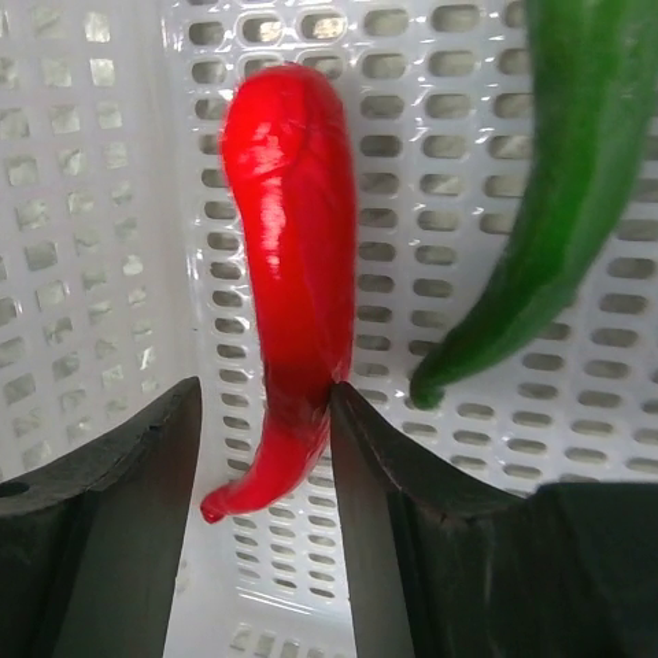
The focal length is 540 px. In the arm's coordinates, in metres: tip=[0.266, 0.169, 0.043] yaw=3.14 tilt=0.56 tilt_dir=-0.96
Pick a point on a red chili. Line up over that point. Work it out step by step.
Red chili: pixel (285, 133)
Where the gripper would land: (262, 392)
Error right in the image ≈ 0.009 m
Error up in the image ≈ 0.068 m
Image right, in the arm's axes = (cos(yaw), sin(yaw)) = (cos(3.14), sin(3.14)) = (-1.000, 0.002)
Image up, in the arm's axes = (-sin(yaw), cos(yaw)) = (-0.002, -1.000)
Move = error right × image right + error up × image up = 0.009 × (-1.000, 0.002) + 0.068 × (-0.002, -1.000) = (-0.009, -0.068) m
Goal = tip + move = (0.266, 0.169) + (-0.009, -0.068) = (0.257, 0.101) m
Length of the move = √((-0.009)² + (-0.068)²) = 0.069 m
Already lined up (within 0.02 m)? 0.069 ≥ 0.02, so no
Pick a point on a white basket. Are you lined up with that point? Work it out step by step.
White basket: pixel (29, 188)
Where the gripper would land: (262, 392)
Error right in the image ≈ -0.050 m
Error up in the image ≈ 0.056 m
Image right, in the arm's axes = (cos(yaw), sin(yaw)) = (cos(3.14), sin(3.14)) = (-1.000, 0.002)
Image up, in the arm's axes = (-sin(yaw), cos(yaw)) = (-0.002, -1.000)
Move = error right × image right + error up × image up = -0.050 × (-1.000, 0.002) + 0.056 × (-0.002, -1.000) = (0.050, -0.056) m
Goal = tip + move = (0.266, 0.169) + (0.050, -0.056) = (0.316, 0.113) m
Length of the move = √(0.050² + (-0.056)²) = 0.075 m
Lined up (within 0.02 m)? 0.075 ≥ 0.02, so no
